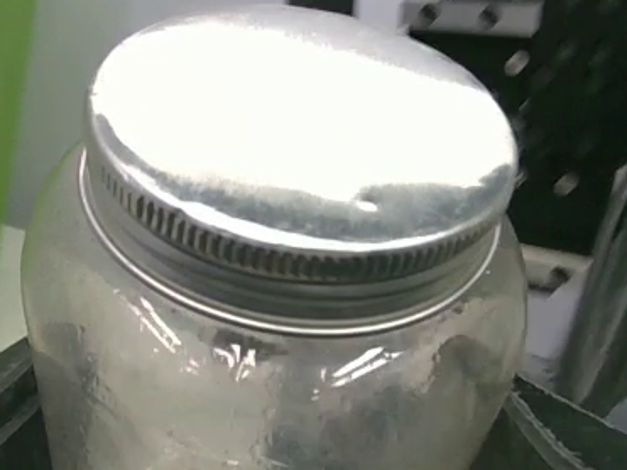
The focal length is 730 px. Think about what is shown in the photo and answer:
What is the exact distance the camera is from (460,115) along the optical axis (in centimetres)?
9.3

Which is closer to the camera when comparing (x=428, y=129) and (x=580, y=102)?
(x=428, y=129)

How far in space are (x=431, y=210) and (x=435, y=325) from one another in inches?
0.53

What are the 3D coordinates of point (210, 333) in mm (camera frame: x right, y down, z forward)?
(-11, 11, 78)

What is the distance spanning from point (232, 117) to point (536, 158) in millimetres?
169

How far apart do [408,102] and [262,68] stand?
19 mm

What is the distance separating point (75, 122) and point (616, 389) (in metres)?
0.719

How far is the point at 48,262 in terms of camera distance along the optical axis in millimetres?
88

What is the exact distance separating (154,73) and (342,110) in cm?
2.3

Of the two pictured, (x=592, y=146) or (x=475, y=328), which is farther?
(x=592, y=146)

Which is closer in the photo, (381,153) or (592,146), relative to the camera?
(381,153)

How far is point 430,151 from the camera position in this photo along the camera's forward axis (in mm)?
87

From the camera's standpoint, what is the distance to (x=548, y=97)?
226mm

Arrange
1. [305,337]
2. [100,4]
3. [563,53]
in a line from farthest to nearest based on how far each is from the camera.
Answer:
1. [100,4]
2. [563,53]
3. [305,337]

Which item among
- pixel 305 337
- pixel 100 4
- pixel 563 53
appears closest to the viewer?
pixel 305 337

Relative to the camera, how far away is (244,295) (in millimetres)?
75

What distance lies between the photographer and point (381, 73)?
0.321 ft

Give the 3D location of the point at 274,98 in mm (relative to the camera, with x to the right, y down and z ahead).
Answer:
(-5, -16, 89)

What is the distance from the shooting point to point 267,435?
0.268ft

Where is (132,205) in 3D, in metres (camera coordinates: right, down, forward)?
(-0.019, -0.003, 0.075)

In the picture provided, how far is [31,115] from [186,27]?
0.766 metres

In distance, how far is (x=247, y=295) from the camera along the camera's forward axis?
75 millimetres

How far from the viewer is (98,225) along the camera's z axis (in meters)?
0.081
